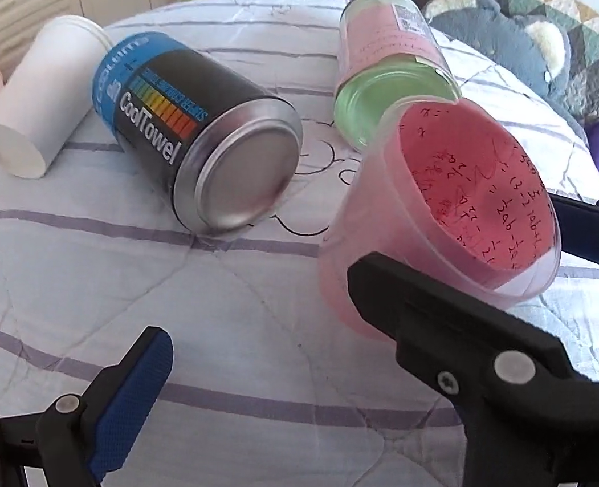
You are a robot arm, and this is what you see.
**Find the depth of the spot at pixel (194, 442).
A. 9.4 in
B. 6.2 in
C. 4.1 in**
C.

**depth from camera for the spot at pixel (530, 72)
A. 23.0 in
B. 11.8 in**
A.

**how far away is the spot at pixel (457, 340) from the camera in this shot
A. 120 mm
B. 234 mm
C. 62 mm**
C.

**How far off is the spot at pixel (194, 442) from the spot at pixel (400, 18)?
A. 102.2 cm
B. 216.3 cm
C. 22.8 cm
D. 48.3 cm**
C.

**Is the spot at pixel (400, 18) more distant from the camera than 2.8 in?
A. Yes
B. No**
A.

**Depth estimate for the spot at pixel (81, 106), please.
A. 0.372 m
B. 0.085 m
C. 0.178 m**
C.

